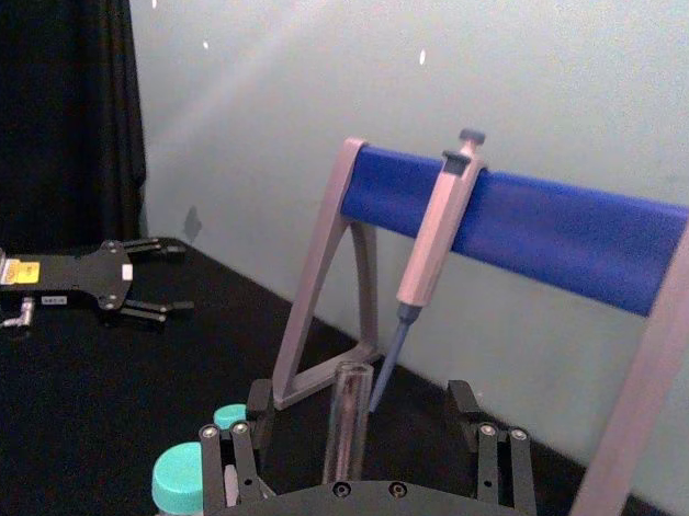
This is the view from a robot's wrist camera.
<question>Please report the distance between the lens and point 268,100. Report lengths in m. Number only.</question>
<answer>0.642</answer>
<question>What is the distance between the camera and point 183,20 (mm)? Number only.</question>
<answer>750</answer>
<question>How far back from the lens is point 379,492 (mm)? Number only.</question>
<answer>98</answer>
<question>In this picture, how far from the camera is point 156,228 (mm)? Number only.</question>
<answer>977</answer>
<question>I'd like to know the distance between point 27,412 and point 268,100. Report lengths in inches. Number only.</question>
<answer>19.2</answer>
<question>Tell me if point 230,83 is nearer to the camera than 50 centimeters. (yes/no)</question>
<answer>No.</answer>
